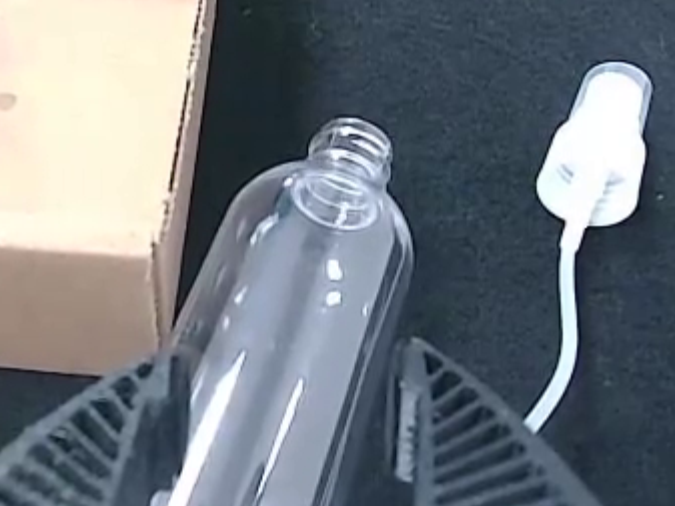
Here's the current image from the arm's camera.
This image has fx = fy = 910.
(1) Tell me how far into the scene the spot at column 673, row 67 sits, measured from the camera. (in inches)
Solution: 10.5 in
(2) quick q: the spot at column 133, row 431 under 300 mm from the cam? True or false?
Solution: true
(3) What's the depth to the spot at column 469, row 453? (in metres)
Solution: 0.111 m
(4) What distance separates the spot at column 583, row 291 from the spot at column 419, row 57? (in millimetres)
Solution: 82 mm
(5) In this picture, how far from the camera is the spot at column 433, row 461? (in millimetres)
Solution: 110 mm
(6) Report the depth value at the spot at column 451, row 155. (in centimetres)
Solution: 24.1 cm
